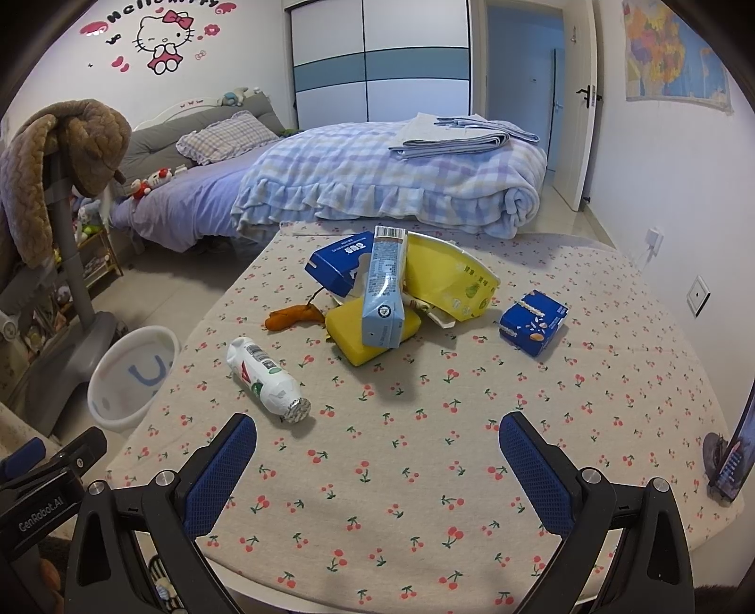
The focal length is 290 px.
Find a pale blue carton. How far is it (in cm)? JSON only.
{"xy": [383, 292], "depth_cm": 24.2}
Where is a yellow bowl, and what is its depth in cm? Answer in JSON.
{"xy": [449, 279], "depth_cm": 30.8}
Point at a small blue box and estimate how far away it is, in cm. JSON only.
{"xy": [534, 320], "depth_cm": 30.2}
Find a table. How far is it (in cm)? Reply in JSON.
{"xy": [591, 377], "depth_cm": 26.6}
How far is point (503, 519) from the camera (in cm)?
17.6
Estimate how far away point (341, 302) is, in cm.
31.2
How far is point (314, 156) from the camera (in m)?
0.531
